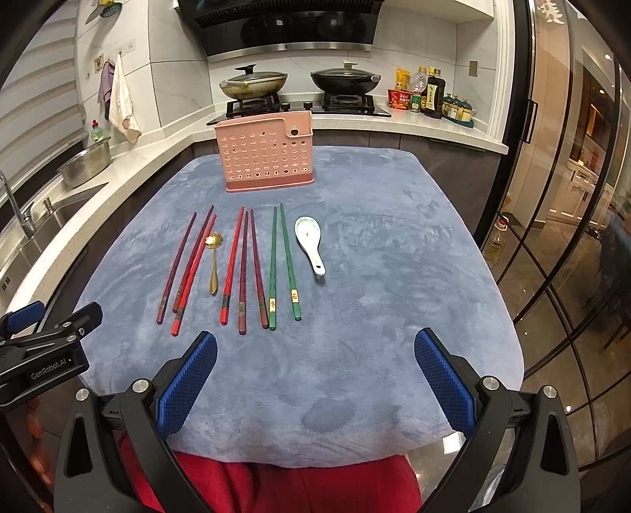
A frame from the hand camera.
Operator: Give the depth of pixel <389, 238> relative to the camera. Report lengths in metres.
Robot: 0.357 metres
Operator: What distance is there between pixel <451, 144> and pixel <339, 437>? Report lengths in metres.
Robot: 1.016 metres
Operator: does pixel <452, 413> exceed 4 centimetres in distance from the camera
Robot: yes
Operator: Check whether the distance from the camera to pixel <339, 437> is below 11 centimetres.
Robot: no
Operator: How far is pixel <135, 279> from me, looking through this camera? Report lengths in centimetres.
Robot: 30.9 centimetres
